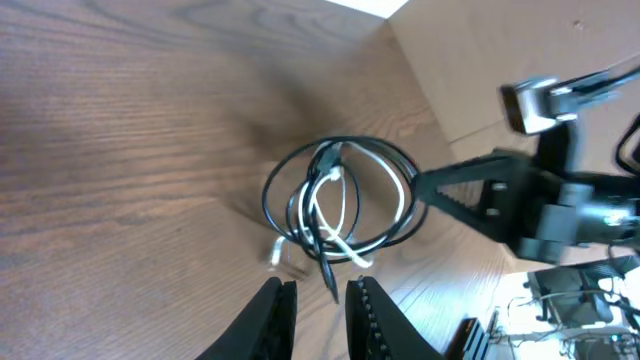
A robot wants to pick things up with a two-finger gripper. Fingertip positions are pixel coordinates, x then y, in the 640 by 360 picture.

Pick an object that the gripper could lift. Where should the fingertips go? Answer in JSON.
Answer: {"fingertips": [[380, 181], [400, 186]]}

